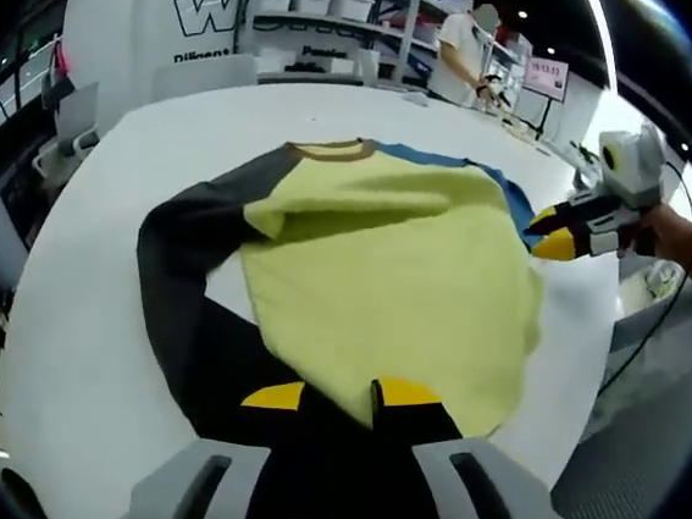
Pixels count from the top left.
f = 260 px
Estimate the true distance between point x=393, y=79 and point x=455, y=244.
2.722 m
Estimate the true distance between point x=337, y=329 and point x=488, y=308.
0.117 m
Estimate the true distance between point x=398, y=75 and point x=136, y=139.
2.568 m
